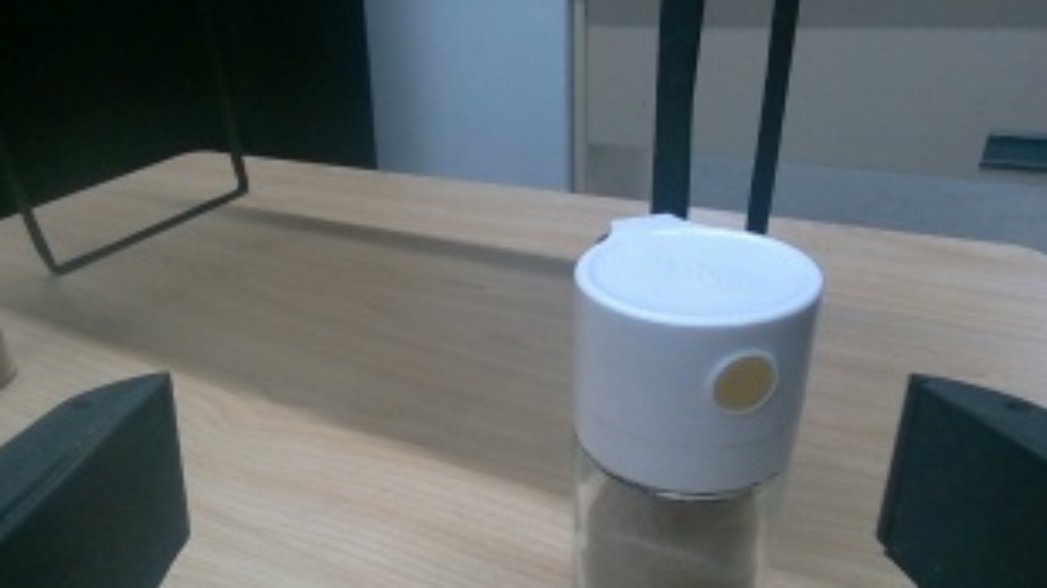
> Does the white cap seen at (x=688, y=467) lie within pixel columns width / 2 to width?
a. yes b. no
a.
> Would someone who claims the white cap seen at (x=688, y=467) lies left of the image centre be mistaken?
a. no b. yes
b.
